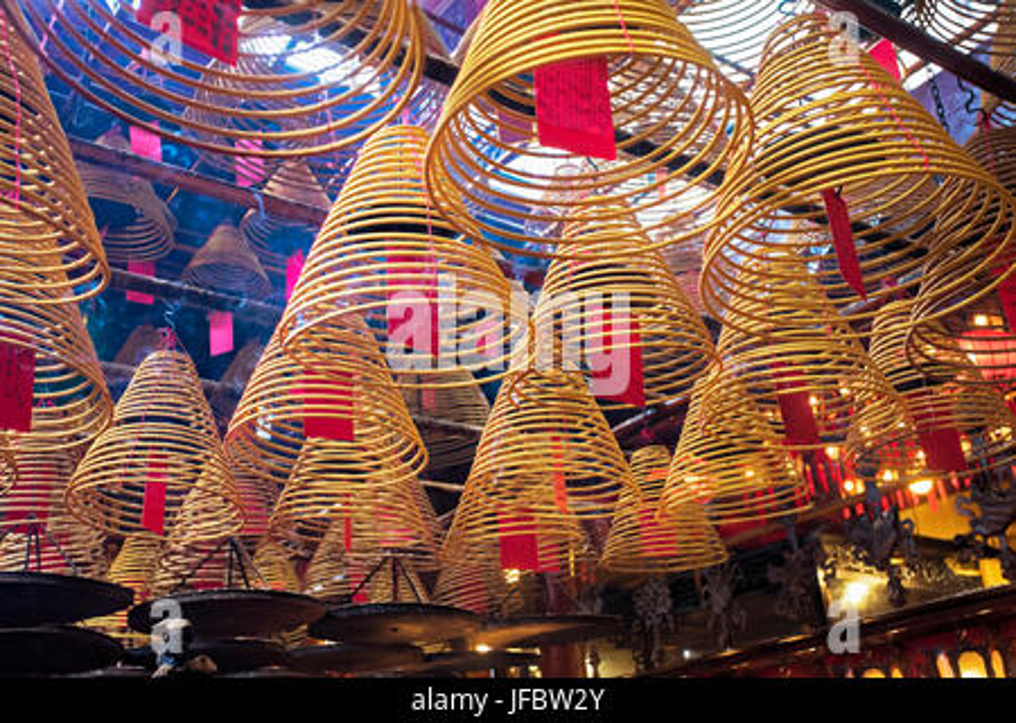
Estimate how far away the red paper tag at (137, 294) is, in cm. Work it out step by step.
Opposite edges: (141, 260), (139, 304)
True size ≈ 31.6 cm
Size in the image = √((141 - 139)² + (304 - 260)²) = 44 px
Focal length ≈ 910 px
Depth = focal length × true size / size in the image = 910 × 31.6 / 44 = 653.5 cm
